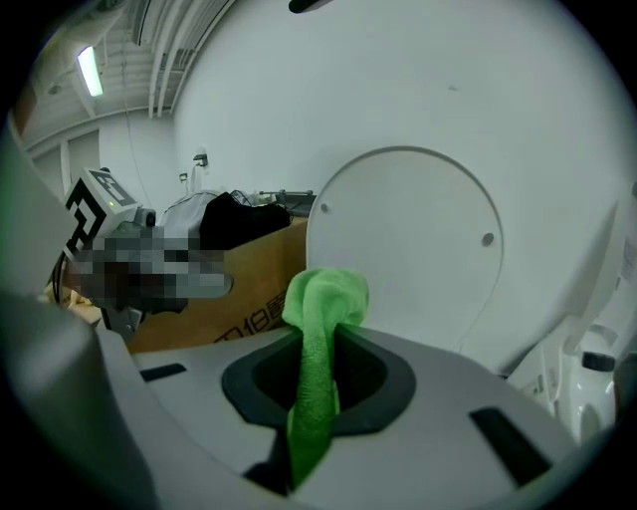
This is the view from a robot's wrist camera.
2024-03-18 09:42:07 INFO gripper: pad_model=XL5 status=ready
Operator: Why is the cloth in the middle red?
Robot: It isn't red; it's green.
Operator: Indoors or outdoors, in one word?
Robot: Indoors
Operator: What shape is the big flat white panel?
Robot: The big flat white panel is round.
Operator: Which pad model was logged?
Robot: The pad model is XL5.
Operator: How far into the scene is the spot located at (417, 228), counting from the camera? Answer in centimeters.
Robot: Somewhere near 20.0 centimetres.
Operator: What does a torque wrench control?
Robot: How tightly a fastener is turned.
